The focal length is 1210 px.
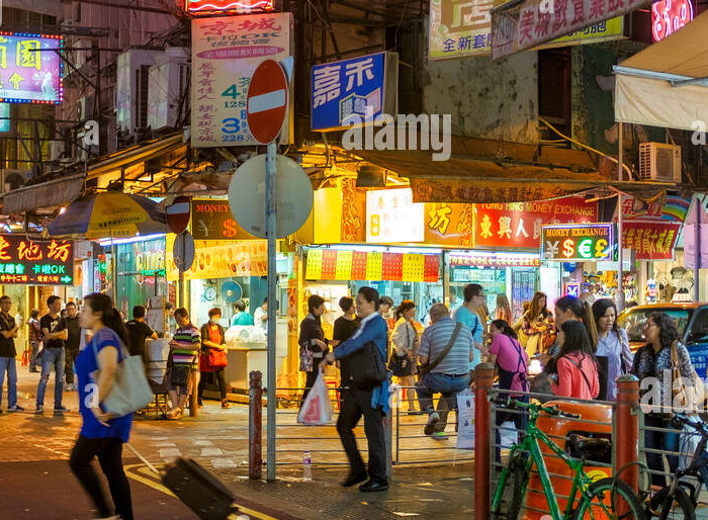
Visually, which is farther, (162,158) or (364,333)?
(162,158)

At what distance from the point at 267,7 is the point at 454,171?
4.26 metres

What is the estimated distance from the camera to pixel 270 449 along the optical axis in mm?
12089

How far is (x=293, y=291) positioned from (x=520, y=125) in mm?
5459

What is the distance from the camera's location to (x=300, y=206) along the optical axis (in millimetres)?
11540

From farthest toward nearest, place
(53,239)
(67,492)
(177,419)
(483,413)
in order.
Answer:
1. (53,239)
2. (177,419)
3. (67,492)
4. (483,413)

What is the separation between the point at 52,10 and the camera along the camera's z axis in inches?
1293

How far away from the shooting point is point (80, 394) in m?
9.03

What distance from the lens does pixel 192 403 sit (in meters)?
19.7

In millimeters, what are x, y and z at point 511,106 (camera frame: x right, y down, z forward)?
(3008, -2927, 22923)

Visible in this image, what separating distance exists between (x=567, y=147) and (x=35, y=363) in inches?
520

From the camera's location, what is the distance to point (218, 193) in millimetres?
20704

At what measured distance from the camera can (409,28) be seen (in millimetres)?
22508

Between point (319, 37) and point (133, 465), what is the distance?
1075 cm

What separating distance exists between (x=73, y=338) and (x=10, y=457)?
233 inches

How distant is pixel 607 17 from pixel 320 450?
26.7 feet

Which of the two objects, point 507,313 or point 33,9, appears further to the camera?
point 33,9

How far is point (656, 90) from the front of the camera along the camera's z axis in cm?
975

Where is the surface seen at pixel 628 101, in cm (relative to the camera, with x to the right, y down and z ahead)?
(223, -129, 972)

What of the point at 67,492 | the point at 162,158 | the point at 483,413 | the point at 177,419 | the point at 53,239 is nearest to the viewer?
the point at 483,413

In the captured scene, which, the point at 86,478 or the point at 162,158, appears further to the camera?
the point at 162,158

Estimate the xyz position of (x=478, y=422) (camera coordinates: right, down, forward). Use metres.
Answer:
(0.89, 1.15, 8.62)

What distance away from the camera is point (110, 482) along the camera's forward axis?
29.8ft
